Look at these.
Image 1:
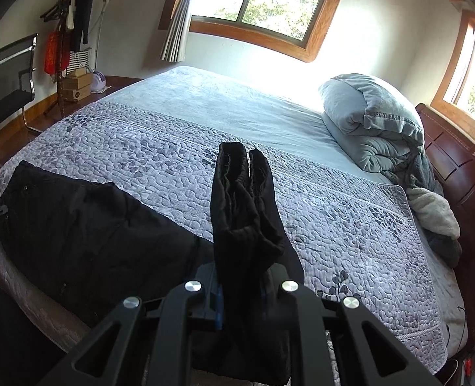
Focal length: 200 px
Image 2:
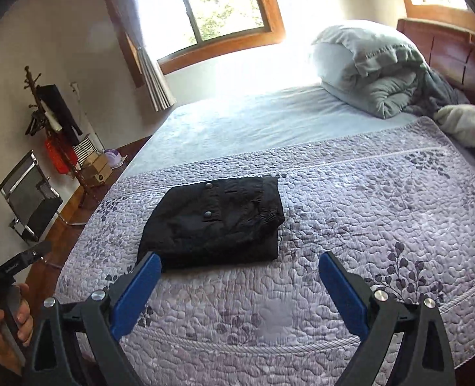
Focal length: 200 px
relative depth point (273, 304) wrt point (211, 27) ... -120 cm.
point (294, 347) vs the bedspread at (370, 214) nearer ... Point (294, 347).
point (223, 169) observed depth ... 70 cm.
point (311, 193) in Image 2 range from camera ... 49 cm.
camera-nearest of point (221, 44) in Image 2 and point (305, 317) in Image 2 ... Point (305, 317) in Image 2.
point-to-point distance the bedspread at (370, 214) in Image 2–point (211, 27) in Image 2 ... 215 cm.
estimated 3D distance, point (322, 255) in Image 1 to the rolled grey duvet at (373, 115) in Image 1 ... 77 cm.
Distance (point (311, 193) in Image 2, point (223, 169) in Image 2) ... 33 cm.
